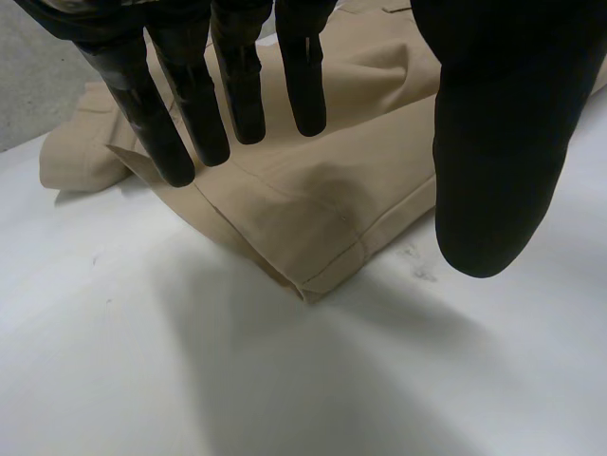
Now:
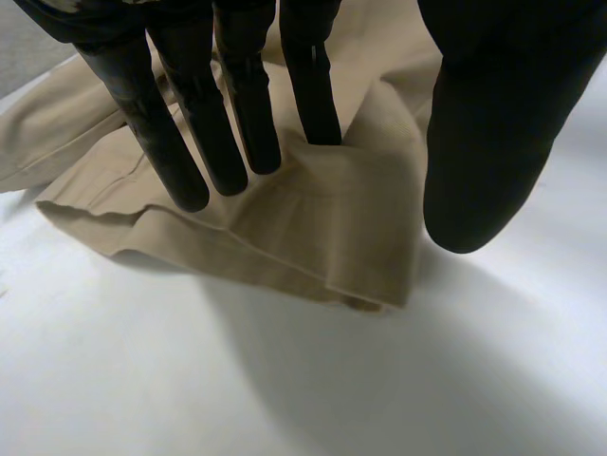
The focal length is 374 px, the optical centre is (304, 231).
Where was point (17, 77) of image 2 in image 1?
[10, 137]
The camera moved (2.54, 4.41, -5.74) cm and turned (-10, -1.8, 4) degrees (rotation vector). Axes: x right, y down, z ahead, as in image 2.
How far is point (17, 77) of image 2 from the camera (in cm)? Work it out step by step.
In image 1: (10, 137)
Lens distortion: small
Without the rotation = (10, 137) rotated by (10, 1.8, -4) degrees = (5, 89)
Shift in x = 5 − 17 = -12 px
Pixels from centre = 5 − 304 = -299 px
Depth = (focal length × move right − pixels from centre × move ahead) / shift = (374 × 2.54 − (-299) × (-5.74)) / (-12) = (949.96 − 1716.26) / (-12) = -766.3 / (-12) = 63.9 cm
